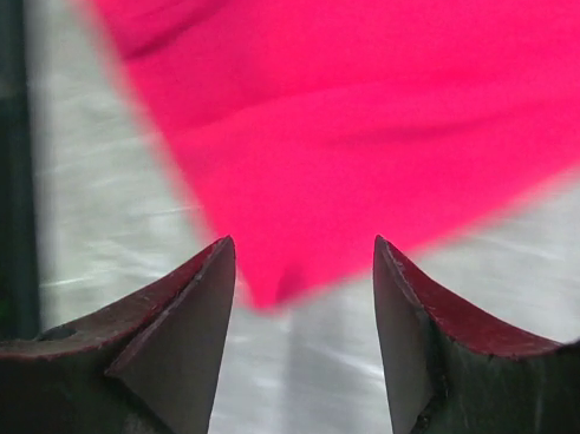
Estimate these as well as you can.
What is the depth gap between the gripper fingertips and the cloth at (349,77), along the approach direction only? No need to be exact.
0.09 m from the fingertips.
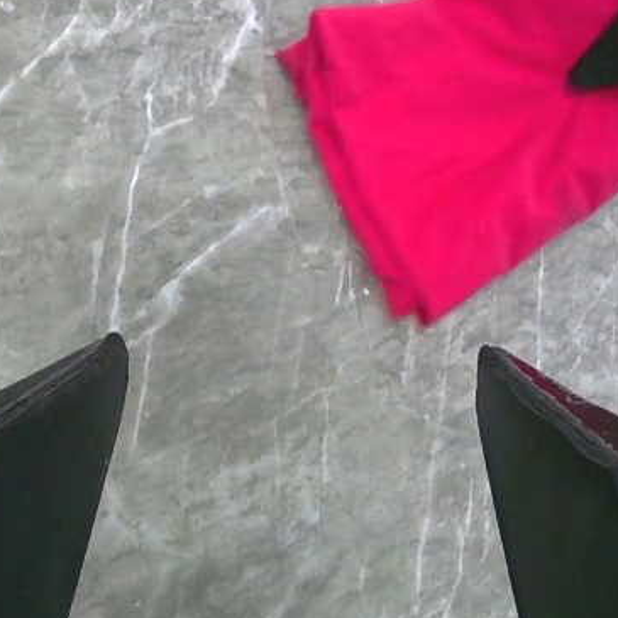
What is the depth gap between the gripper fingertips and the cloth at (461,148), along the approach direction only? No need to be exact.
0.26 m from the fingertips.
